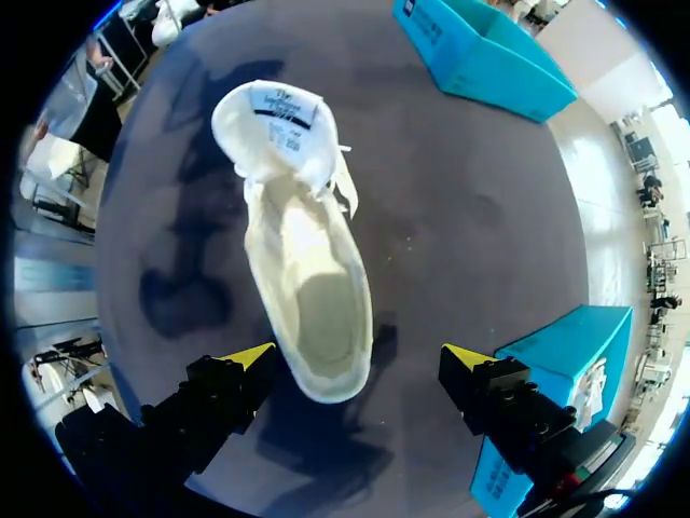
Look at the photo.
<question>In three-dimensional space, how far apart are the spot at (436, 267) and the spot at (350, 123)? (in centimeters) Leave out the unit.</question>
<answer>21.4</answer>
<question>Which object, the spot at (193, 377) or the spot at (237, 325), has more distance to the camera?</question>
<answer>spot at (237, 325)</answer>
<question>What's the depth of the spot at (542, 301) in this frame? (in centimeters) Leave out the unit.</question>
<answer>28.3</answer>
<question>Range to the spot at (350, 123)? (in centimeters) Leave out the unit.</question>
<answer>25.7</answer>
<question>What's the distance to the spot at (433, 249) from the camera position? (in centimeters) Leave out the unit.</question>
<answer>26.0</answer>
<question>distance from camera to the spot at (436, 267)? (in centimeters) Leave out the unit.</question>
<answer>25.8</answer>
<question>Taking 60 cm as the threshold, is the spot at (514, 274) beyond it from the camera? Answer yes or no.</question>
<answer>No</answer>
